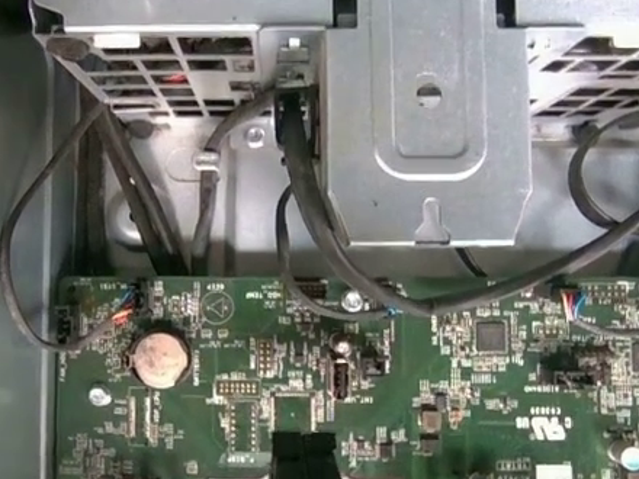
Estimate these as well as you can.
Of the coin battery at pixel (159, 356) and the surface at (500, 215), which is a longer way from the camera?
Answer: coin battery at pixel (159, 356)
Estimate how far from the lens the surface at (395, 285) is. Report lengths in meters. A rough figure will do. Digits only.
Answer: 0.22
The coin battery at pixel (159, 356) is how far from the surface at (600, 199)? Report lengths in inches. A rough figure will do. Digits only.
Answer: 7
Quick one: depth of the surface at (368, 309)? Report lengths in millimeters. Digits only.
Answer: 218
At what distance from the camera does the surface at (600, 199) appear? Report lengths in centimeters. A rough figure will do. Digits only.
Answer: 24
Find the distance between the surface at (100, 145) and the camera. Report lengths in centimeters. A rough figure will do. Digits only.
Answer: 23
